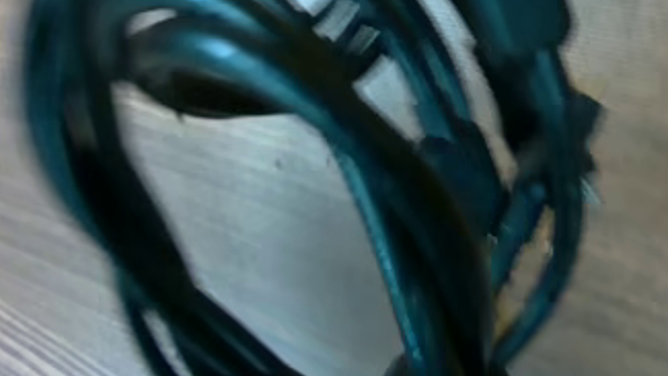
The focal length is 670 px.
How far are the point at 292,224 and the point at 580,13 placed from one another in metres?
0.148

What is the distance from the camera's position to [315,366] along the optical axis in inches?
11.18

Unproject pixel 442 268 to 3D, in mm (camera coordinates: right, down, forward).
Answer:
(14, 10, 84)

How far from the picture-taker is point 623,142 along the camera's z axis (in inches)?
8.58

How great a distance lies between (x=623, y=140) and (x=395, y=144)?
6.43 inches

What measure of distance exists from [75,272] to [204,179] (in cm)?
9.6

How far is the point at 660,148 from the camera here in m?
0.211

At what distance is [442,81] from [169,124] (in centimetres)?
24.6

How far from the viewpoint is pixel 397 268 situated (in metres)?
0.084

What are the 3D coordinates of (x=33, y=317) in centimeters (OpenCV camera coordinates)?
(-15.3, 6.7, 38.5)

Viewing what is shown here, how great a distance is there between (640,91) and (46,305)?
0.315 metres

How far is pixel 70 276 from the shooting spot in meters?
0.372

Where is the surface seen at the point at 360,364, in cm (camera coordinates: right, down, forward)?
(1.2, 7.0, 27.2)

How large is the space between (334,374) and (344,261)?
0.149ft

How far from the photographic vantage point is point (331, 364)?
280mm

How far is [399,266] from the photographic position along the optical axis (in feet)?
0.276

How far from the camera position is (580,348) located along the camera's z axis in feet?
0.732

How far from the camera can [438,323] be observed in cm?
8.3
